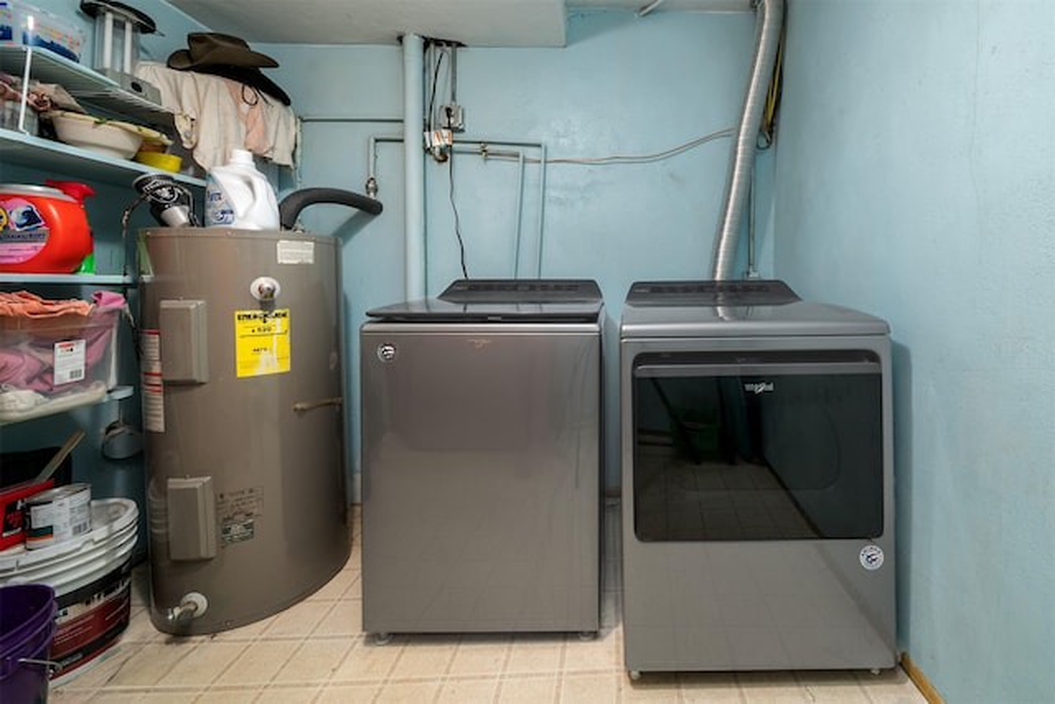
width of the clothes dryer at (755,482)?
63.1 centimeters
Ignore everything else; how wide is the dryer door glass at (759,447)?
57.9 centimeters
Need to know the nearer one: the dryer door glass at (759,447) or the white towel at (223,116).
the dryer door glass
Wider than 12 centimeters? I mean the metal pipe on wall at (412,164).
no
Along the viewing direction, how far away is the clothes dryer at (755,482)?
135.1 centimeters
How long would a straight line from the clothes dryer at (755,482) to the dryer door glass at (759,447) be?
8.4 centimeters
